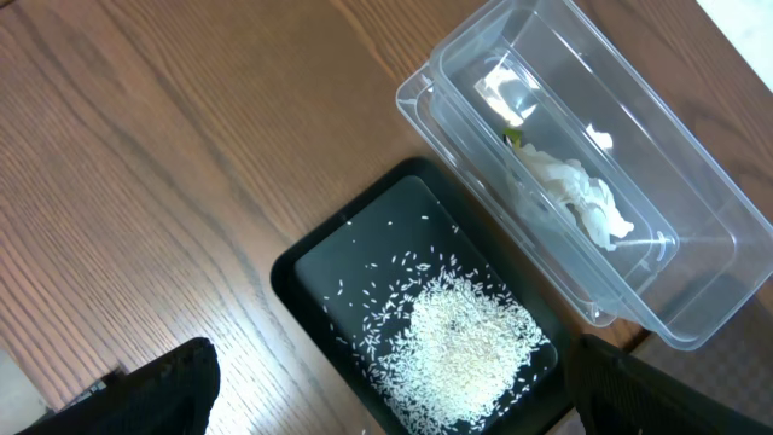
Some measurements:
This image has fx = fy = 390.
How far ahead, along the approach direction, is the black tray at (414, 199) from the gripper fingers?
Answer: Approx. 29.9 cm
Where does the black tray sit laterally compared with the fingertips?
Answer: Right by 2.6 cm
